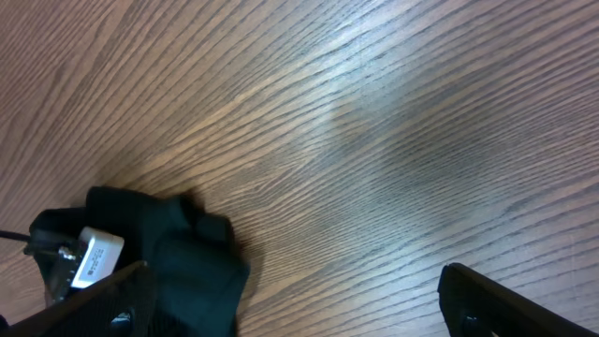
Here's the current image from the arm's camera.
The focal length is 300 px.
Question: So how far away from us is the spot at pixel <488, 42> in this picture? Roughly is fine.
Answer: Approx. 19 centimetres.

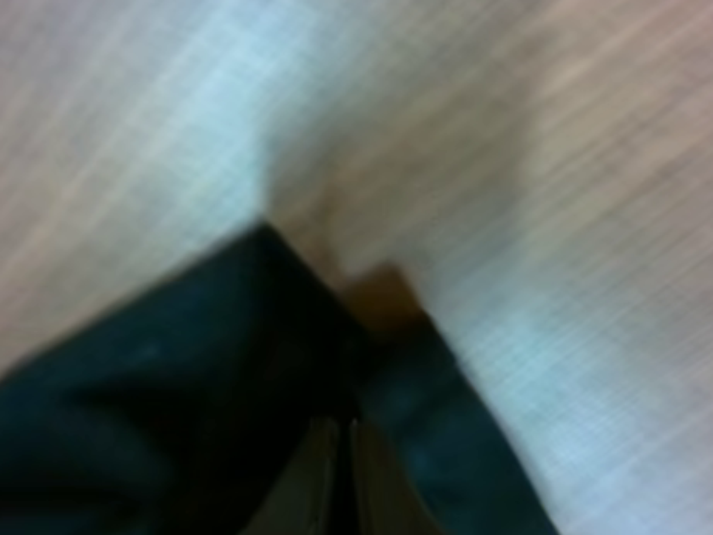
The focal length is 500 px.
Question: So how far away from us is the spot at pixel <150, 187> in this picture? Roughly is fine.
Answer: Approx. 17 centimetres.

